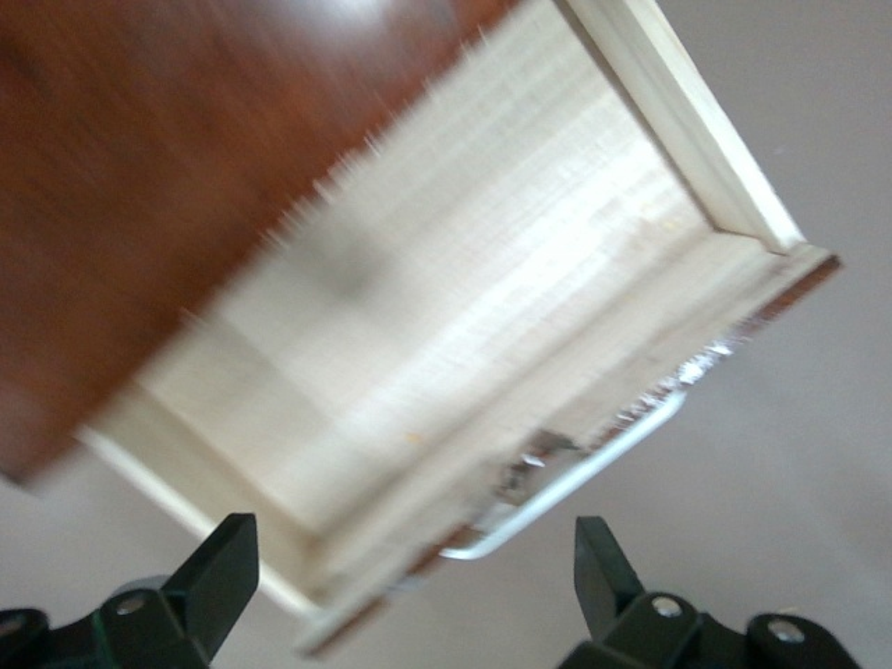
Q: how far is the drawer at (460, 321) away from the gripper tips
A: Approximately 0.174 meters.
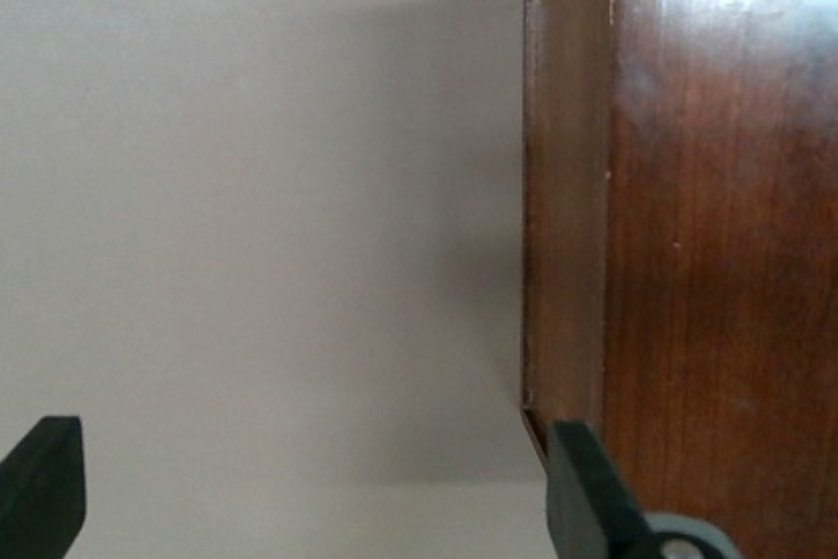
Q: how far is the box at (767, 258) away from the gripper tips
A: Approximately 0.334 meters.
